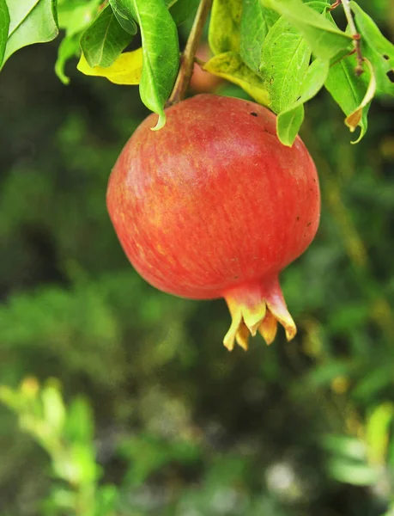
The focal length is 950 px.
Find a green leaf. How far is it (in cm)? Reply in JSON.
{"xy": [284, 64], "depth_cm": 33.8}
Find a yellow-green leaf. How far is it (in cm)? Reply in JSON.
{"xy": [239, 75], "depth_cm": 39.4}
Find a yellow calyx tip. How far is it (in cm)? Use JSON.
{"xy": [257, 315], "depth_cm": 40.8}
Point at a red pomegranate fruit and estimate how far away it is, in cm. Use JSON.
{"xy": [216, 208], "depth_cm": 36.7}
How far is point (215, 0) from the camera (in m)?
0.392
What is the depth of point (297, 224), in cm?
38.2
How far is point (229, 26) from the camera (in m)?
0.398
